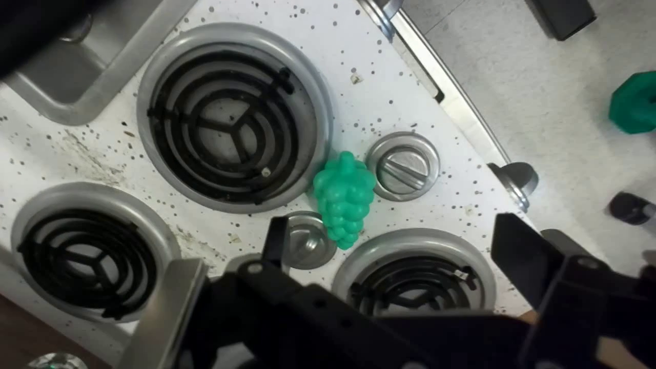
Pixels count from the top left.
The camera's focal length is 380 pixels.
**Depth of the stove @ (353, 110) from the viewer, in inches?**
Roughly 10.3 in from the viewpoint.

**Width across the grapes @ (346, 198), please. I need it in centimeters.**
Something like 4.4 cm.

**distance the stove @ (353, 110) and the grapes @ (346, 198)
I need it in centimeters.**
Approximately 6.2 cm.

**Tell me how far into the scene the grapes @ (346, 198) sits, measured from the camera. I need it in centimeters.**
Looks like 24.8 cm.

